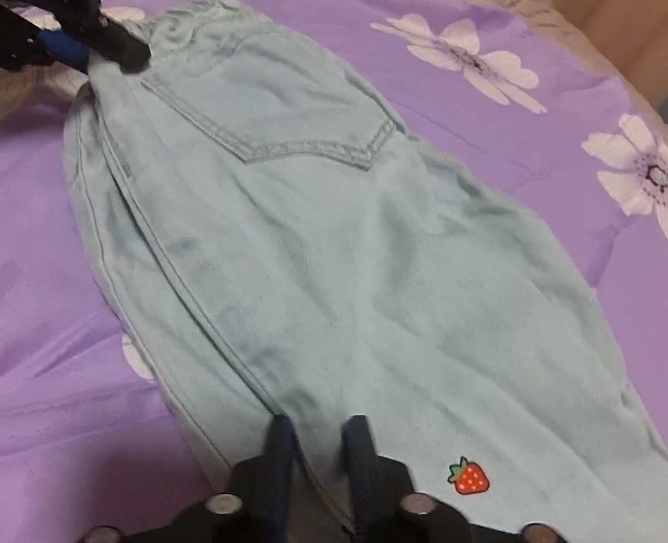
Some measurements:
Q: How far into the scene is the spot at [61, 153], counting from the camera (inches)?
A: It's about 6.3 in away.
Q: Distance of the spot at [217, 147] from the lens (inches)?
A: The spot at [217, 147] sits about 6.3 in away.
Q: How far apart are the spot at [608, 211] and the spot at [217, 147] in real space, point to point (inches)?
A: approx 15.3 in
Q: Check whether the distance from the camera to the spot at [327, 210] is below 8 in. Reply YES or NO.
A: YES
